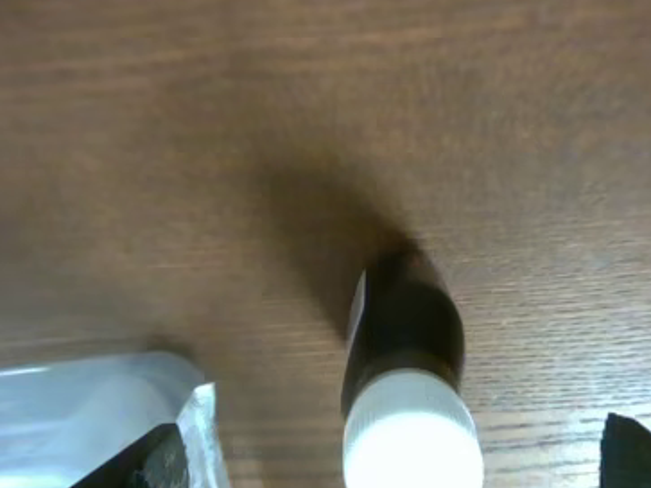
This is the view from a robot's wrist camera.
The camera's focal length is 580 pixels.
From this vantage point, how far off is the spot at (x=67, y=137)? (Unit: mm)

About 226 millimeters

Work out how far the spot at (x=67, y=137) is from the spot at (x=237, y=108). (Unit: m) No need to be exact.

About 0.07 meters

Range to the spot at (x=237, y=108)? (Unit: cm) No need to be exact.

About 22 centimeters

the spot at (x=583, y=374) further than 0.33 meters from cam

No

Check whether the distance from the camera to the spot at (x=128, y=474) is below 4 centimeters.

No

